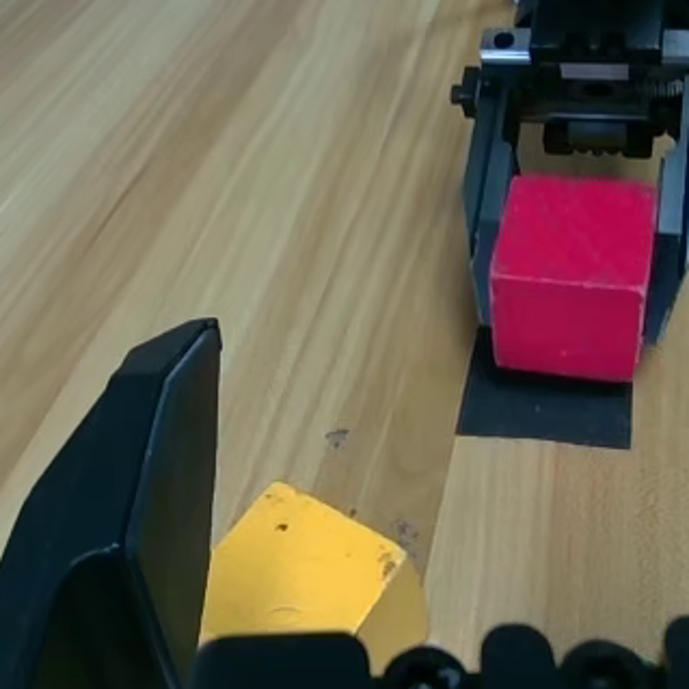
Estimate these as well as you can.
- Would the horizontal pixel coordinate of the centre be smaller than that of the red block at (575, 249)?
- yes
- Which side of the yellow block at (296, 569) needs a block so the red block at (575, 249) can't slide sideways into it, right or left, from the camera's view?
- right
